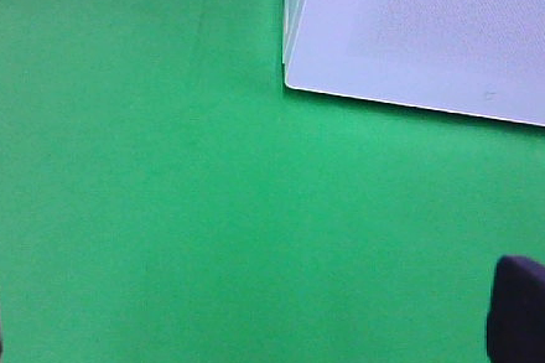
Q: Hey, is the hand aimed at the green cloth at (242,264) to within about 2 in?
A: No.
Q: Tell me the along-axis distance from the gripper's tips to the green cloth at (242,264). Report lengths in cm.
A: 26.1 cm.
